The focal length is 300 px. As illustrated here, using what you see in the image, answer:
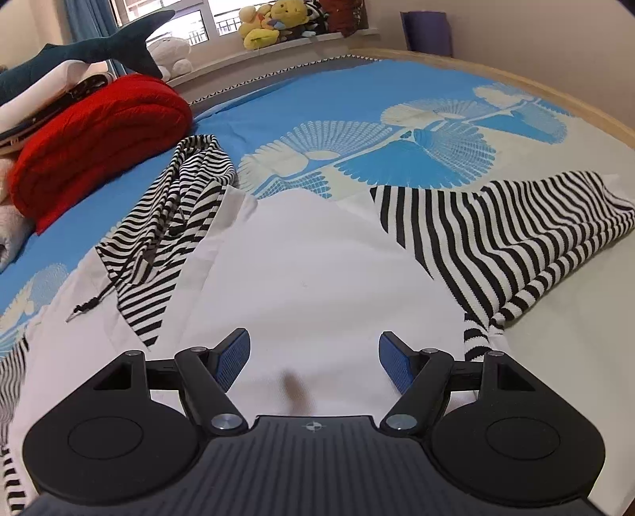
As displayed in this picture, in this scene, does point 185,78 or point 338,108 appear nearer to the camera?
point 338,108

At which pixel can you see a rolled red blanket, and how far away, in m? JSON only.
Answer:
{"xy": [95, 131], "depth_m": 0.516}

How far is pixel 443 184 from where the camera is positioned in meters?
0.329

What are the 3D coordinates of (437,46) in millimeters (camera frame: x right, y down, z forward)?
(533, -955, 930)

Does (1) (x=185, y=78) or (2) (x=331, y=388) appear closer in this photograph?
(2) (x=331, y=388)

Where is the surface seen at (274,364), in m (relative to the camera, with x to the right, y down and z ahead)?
(-0.029, 0.072, 0.207)

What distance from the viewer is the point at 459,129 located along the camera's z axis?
0.424 metres

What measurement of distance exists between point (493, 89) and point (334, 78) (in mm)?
491

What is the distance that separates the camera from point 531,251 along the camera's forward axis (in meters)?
0.194

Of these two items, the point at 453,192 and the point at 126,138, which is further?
the point at 126,138

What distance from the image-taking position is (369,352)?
20.1 cm

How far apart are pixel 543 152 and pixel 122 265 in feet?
2.148

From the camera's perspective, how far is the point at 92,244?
43.0cm

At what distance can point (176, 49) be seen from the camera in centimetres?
89.0

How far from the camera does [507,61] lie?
0.771 metres

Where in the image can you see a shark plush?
[99, 47]

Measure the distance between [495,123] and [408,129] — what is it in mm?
182

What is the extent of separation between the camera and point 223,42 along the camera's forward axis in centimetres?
143.6

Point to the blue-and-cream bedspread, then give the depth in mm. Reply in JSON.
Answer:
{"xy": [337, 99], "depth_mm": 630}

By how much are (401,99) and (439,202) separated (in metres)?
0.426
